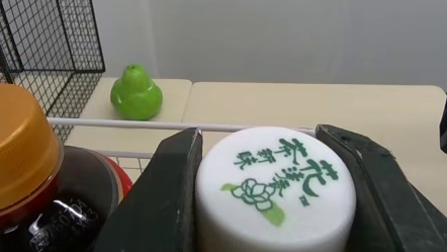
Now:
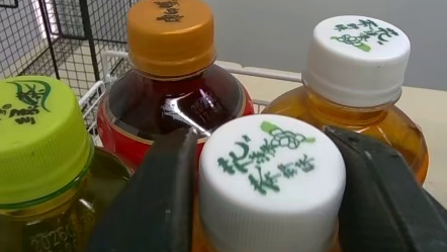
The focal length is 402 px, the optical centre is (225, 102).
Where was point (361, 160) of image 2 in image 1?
on the gripper
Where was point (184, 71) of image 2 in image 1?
[14, 198]
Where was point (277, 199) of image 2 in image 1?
moved
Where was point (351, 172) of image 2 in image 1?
on the gripper
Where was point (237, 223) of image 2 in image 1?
on the gripper
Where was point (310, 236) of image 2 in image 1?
on the gripper
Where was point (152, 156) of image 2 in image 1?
on the gripper
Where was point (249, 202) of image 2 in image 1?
moved
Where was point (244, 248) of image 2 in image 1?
on the gripper
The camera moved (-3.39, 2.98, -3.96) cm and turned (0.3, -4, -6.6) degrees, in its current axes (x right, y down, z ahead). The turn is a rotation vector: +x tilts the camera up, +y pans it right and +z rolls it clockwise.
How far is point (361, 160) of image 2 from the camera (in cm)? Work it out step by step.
Match in image 1: it moves with the camera, so can't triangulate
Estimated depth ≈ 7.7 cm
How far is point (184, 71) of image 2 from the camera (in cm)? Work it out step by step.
Match in image 1: (14, 198)
Lens distortion: small
Corrected for the turn = (14, 198) rotated by (-0.3, 4, 6.6) degrees = (39, 174)
Parallax in x = 39 − 184 = -145 px
Pixels from centre = 39 − 225 = -186 px
Depth = (focal length × move right − pixels from centre × move ahead) ÷ parallax = (402 × (-3.39) − (-186) × (-3.96)) ÷ (-145) = (-1362.78 − 736.56) ÷ (-145) = -2099.34 ÷ (-145) = 14.5 cm
